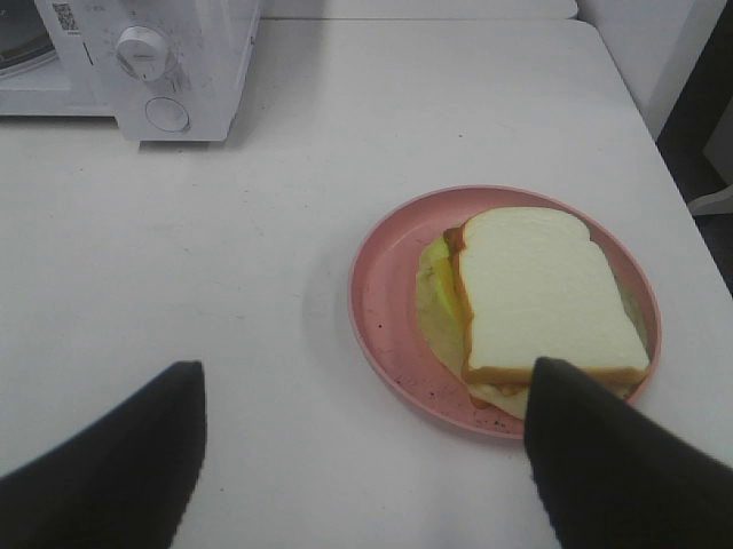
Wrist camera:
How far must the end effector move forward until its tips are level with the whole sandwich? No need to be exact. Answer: Approx. 23 cm.
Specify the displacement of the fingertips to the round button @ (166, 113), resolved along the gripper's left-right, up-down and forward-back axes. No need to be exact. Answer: Left: 16 cm, up: 1 cm and forward: 41 cm.
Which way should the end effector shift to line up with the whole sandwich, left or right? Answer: Right.
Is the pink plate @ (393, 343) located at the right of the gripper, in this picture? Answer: Yes.
